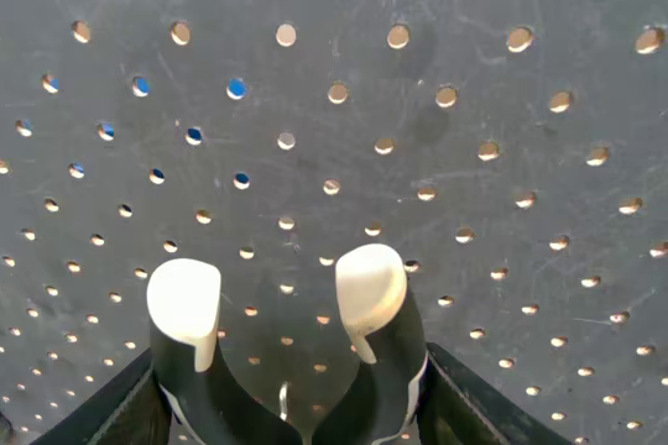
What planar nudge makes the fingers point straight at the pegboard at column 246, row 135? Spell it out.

Left by one centimetre, up by five centimetres

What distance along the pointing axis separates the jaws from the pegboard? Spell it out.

Four centimetres

